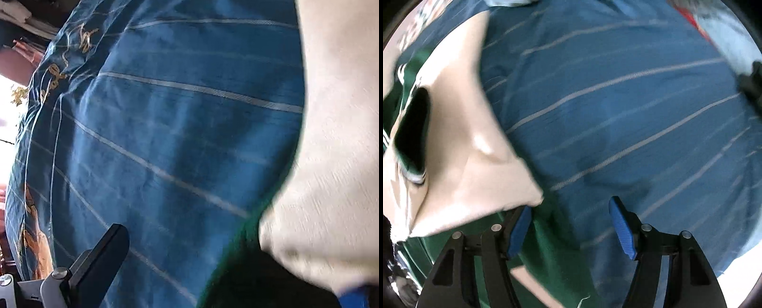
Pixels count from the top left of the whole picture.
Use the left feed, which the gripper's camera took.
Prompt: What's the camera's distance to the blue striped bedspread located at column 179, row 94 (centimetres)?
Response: 17.3

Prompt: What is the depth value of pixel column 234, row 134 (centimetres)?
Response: 14.0

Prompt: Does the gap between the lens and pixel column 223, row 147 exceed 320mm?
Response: no

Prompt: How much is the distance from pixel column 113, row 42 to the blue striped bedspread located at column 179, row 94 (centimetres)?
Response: 17.0

